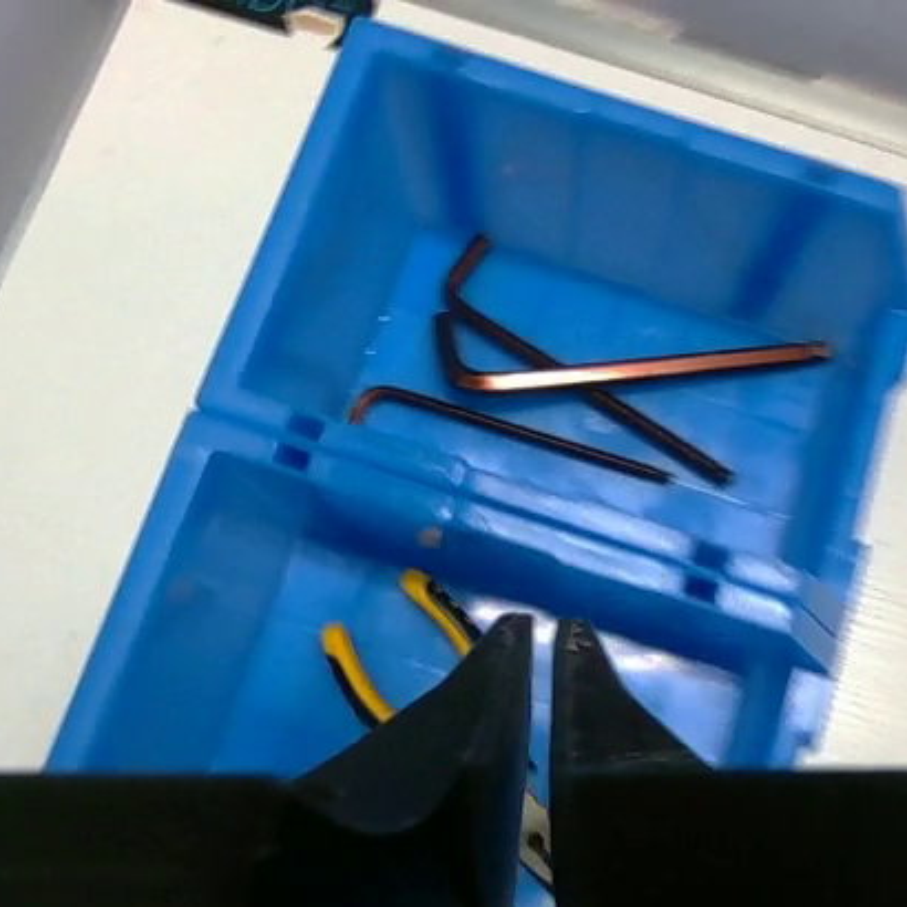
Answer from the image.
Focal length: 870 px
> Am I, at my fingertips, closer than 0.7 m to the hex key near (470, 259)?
Yes.
